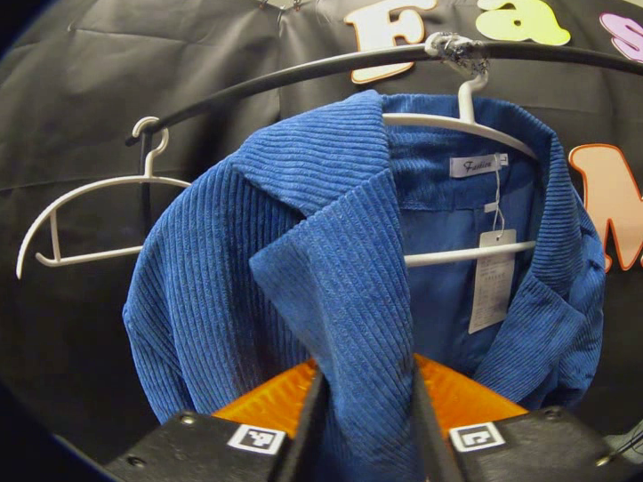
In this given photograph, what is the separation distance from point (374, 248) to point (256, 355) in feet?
0.269

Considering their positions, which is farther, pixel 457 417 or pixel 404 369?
pixel 404 369

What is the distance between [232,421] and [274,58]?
958 millimetres

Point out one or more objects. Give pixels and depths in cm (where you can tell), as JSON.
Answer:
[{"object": "paper tag", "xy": [491, 282], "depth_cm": 16.7}, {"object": "blue corduroy jacket", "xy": [332, 260], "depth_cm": 9.7}, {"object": "black clothes rail", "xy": [295, 78], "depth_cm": 19.6}, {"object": "empty white hanger", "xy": [92, 215]}]

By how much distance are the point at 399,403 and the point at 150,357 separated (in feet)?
0.400

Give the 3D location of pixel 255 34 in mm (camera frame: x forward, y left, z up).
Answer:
(641, 240, 710)

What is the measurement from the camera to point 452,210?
163 mm

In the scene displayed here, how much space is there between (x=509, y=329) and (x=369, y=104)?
18.3 centimetres

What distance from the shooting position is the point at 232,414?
7.7cm

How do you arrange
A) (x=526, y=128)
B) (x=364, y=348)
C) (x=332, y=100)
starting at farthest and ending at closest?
(x=332, y=100)
(x=526, y=128)
(x=364, y=348)

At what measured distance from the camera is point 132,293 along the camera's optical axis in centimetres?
11.5

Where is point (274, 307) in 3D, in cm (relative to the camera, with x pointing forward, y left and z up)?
(12.5, 2.2, -3.4)

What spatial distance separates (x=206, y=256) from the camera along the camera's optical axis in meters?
0.110

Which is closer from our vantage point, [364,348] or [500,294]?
[364,348]

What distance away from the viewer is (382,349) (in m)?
0.093

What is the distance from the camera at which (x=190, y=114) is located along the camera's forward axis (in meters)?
0.248

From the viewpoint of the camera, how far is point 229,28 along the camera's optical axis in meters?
0.563

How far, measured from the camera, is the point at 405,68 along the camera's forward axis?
51.5 cm
